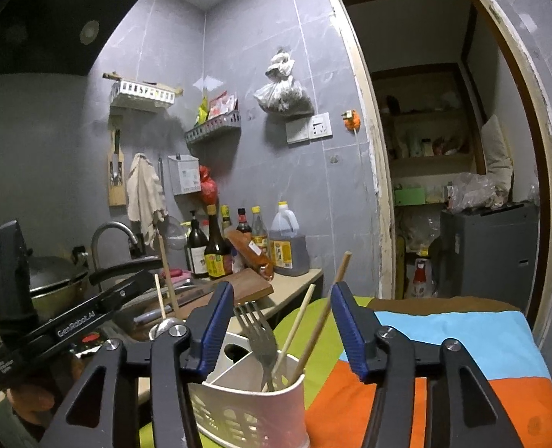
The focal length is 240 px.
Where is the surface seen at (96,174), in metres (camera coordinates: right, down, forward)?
(-0.621, -0.171, 0.624)

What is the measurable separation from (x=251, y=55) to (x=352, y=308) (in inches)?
44.24

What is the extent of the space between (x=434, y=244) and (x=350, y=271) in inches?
41.57

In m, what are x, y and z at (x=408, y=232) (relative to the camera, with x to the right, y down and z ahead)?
(1.098, 0.074, 1.735)

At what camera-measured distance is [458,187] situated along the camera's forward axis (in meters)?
0.943

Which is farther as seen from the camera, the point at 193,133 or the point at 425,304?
the point at 193,133

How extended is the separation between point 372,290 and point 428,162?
4.882ft

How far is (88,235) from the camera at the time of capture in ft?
1.968

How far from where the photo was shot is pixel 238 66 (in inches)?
35.73

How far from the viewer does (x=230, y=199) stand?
100.7cm

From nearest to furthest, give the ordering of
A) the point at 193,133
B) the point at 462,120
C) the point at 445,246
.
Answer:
the point at 193,133 → the point at 445,246 → the point at 462,120

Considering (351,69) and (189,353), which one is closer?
(189,353)

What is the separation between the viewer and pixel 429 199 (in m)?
1.579

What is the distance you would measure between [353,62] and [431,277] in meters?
1.501

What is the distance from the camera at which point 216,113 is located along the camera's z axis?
88.8 cm

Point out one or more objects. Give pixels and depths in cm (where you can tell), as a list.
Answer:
- colourful cloth (485,350)
- fork (258,336): 18.9 cm

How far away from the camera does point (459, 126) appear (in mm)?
1386

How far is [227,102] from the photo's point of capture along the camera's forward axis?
0.881m
